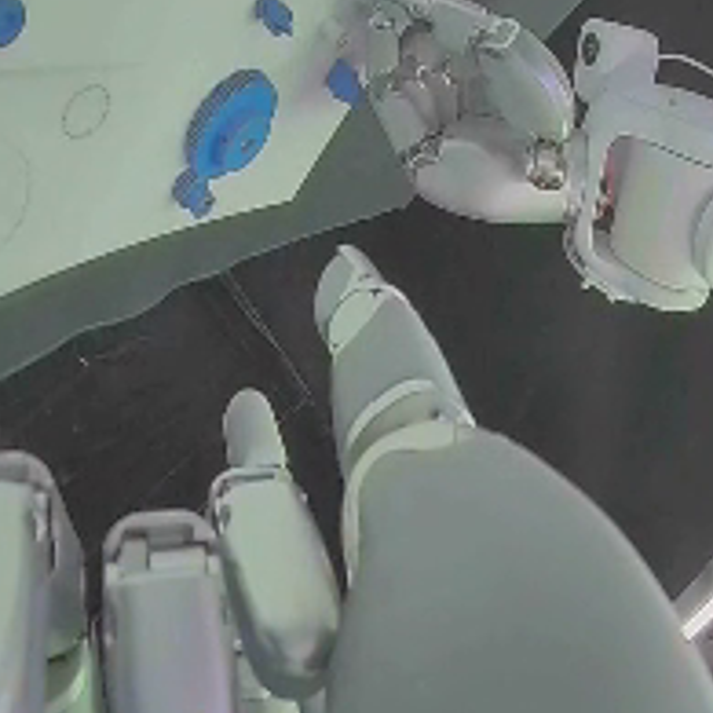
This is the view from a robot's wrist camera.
the surface at [100, 104] camera distance (cm) = 20.3
more remote of the surface at [107, 177] and the surface at [323, 93] = surface at [323, 93]
depth to the surface at [42, 217] (cm) = 21.7
farther from camera (the surface at [246, 246] vs the surface at [129, 382]) = surface at [129, 382]
